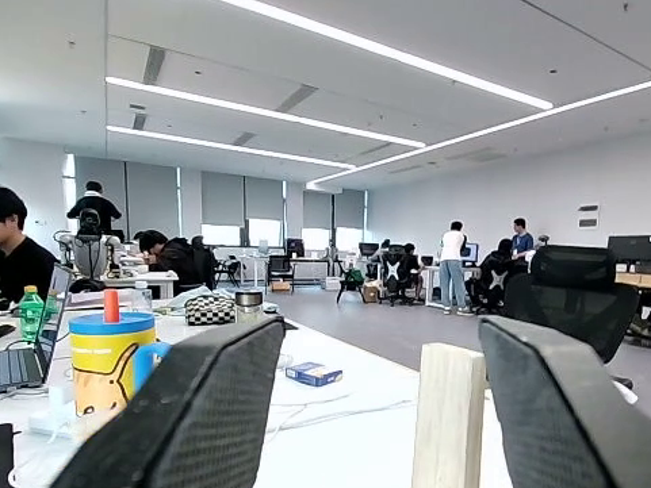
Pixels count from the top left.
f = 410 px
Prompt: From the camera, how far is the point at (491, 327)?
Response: Approx. 0.084 metres.

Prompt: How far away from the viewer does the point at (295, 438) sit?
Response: Approx. 0.592 metres.

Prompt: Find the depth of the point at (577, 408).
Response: Approx. 0.054 metres.

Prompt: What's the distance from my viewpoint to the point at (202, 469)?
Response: Approx. 0.062 metres.

